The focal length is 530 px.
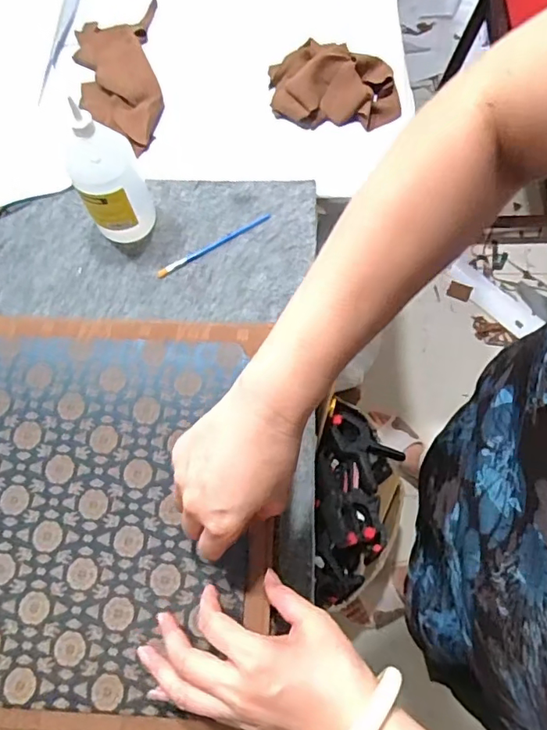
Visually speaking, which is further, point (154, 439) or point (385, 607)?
point (385, 607)

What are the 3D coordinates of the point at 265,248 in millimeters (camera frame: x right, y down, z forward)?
(-11, -151, 690)

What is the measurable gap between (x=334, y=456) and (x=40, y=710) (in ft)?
2.42

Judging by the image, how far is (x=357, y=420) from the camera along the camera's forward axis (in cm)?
110.6

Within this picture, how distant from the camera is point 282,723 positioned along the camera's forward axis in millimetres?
330

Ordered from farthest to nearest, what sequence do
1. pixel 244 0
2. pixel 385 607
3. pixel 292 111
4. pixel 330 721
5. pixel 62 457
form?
pixel 385 607
pixel 244 0
pixel 292 111
pixel 62 457
pixel 330 721

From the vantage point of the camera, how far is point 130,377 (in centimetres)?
48.6

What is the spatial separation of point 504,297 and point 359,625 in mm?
932

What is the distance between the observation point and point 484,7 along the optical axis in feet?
4.63

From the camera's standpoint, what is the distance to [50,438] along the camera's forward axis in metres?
0.47

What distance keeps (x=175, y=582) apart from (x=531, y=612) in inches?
11.23

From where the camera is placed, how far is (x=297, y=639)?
0.35m

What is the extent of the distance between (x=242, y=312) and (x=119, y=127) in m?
0.36

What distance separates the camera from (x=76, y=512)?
1.463 feet

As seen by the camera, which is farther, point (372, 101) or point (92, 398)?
point (372, 101)

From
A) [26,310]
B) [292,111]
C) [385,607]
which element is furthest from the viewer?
[385,607]

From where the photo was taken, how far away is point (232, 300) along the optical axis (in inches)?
26.48

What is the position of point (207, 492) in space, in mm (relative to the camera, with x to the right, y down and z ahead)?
(-44, 85, 354)

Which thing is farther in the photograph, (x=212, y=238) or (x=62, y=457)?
(x=212, y=238)

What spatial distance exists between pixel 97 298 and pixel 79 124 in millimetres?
211

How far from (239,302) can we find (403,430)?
2.642 feet

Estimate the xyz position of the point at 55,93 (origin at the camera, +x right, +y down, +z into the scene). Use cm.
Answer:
(-34.5, -42.9, 83.9)

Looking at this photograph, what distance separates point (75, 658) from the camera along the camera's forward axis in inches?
16.20
